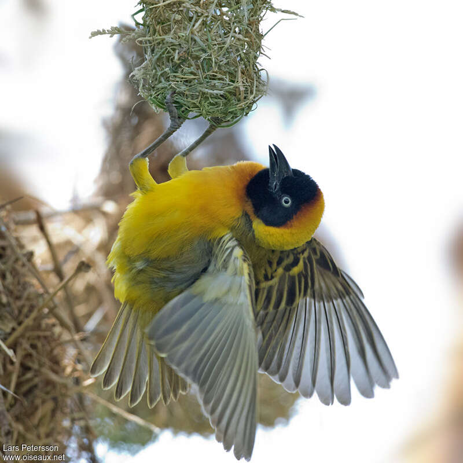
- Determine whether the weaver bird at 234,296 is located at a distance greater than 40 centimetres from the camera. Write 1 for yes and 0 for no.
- 0
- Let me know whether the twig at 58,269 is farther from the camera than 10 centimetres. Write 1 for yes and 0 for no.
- 1
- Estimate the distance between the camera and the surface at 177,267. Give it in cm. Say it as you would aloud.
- twenty-seven centimetres
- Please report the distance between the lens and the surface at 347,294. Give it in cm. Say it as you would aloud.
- thirty centimetres
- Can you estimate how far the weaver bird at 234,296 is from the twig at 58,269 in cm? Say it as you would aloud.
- ten centimetres
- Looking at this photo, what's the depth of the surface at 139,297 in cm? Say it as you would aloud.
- twenty-eight centimetres
